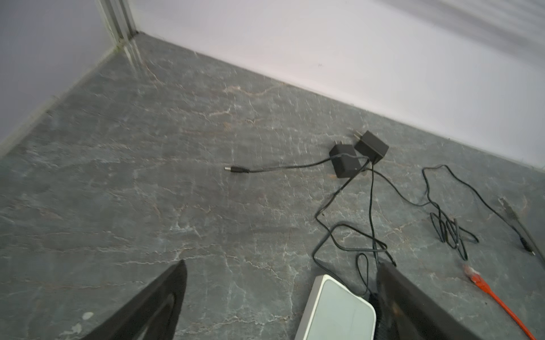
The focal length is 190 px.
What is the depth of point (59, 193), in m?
0.214
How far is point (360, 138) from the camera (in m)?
0.361
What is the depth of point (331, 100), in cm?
42.5
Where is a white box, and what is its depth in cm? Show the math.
Location: (335, 309)
Endpoints: (305, 307), (373, 307)
Span in pixels = 373 - 305 = 68 px
Physical span ≈ 7.7 cm
Distance = focal length * physical span / span in pixels = 190 * 7.7 / 68 = 21.5 cm
